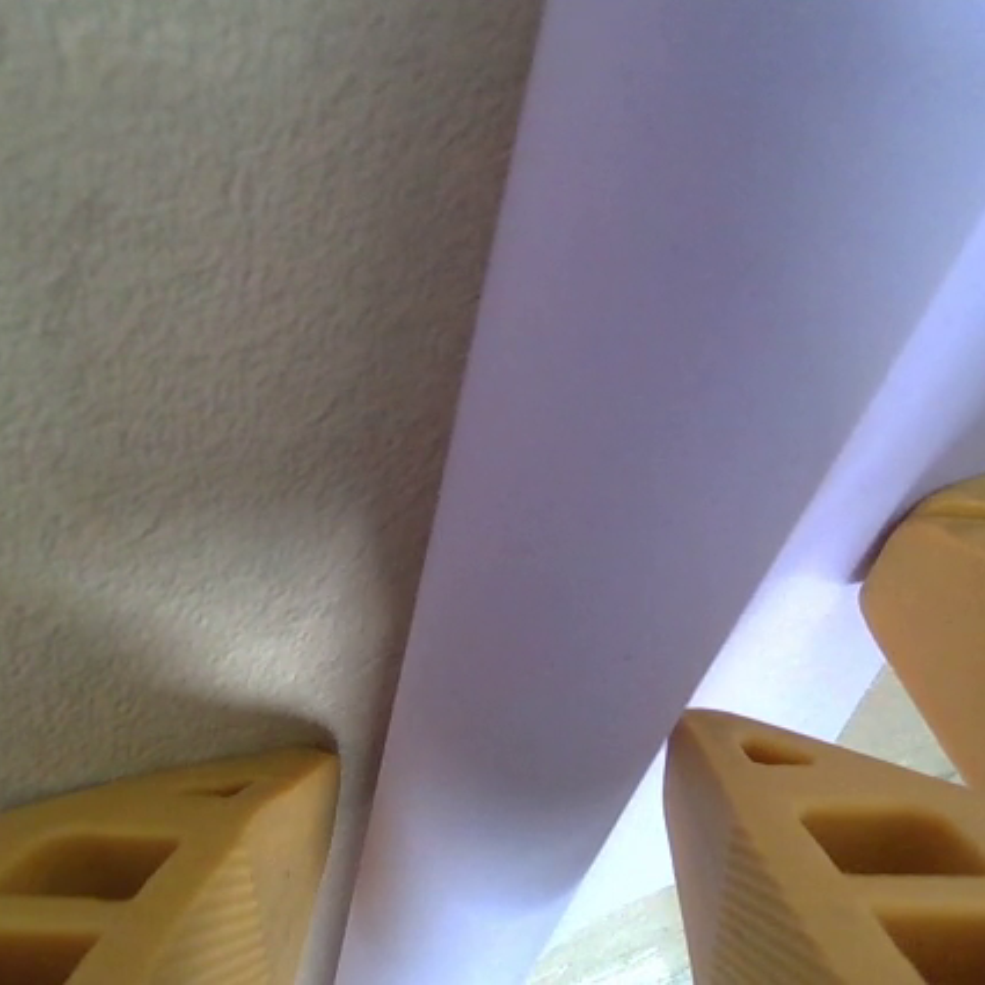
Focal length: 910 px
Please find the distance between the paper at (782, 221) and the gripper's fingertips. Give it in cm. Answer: About 6.5 centimeters straight-line.
